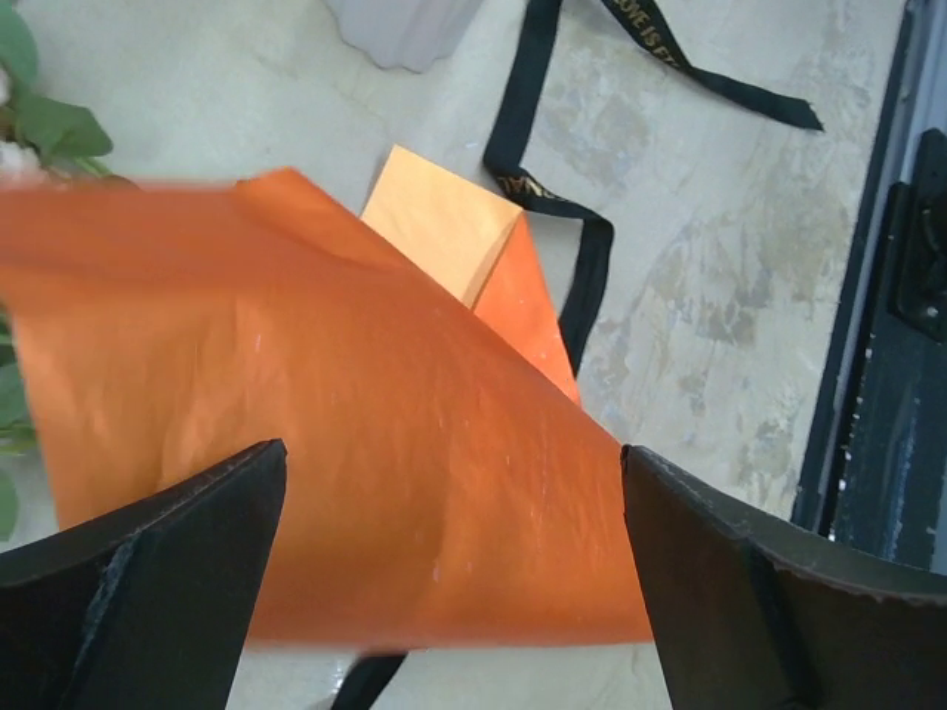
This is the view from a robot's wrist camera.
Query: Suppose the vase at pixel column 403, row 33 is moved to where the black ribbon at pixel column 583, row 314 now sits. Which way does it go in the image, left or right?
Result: right
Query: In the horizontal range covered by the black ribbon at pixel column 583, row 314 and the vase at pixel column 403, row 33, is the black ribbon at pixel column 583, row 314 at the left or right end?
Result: right
